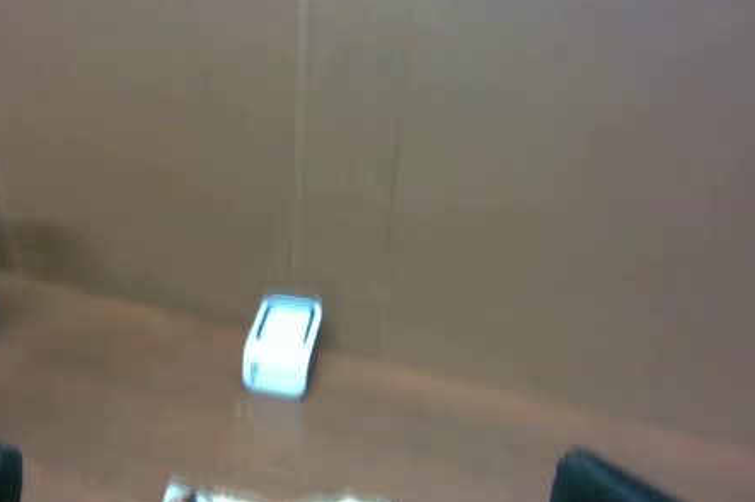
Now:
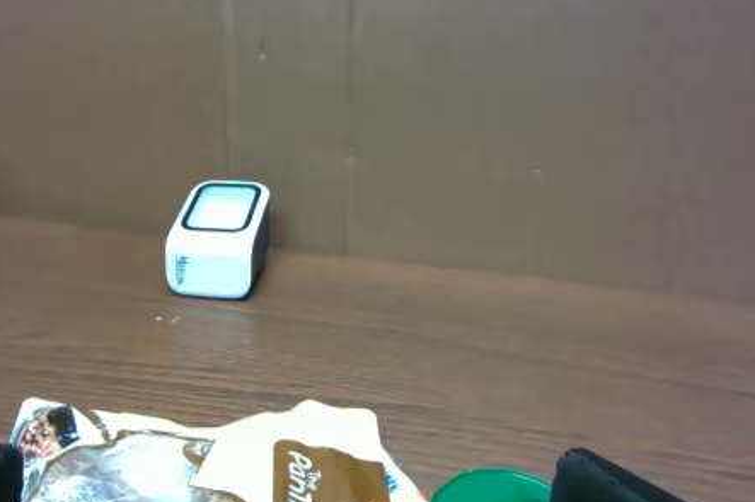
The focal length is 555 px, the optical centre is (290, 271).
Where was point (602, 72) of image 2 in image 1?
[575, 254]
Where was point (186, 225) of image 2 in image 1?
[259, 336]
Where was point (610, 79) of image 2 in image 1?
[582, 260]
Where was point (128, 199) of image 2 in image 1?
[206, 294]
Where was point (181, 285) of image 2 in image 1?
[253, 385]
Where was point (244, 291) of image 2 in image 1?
[300, 394]
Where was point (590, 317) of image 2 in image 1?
[557, 434]
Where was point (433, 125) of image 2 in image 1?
[449, 274]
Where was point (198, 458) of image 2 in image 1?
out of view
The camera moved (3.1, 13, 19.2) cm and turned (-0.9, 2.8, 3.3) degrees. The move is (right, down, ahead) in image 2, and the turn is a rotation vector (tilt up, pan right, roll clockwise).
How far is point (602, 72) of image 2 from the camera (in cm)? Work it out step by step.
In image 1: (575, 254)
Lens distortion: small
With the camera's turn undone = (575, 254) rotated by (0.9, -2.8, -3.3) degrees = (540, 231)
Disparity in y = 231 - 72 = 159 px
Pixels from centre = 231 - 271 = -40 px
Depth = (focal length × move down - pixels from centre × move ahead) / disparity = (555 × 13 - (-40) × 19.2) / 159 = (7215 - (-768)) / 159 = 7983 / 159 = 50.2 cm
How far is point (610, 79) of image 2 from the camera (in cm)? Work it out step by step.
In image 1: (582, 260)
Lens distortion: small
With the camera's turn undone = (582, 260) rotated by (0.9, -2.8, -3.3) degrees = (547, 236)
Disparity in y = 236 - 79 = 157 px
Pixels from centre = 236 - 271 = -35 px
Depth = (focal length × move down - pixels from centre × move ahead) / disparity = (555 × 13 - (-35) × 19.2) / 157 = (7215 - (-672)) / 157 = 7887 / 157 = 50.2 cm
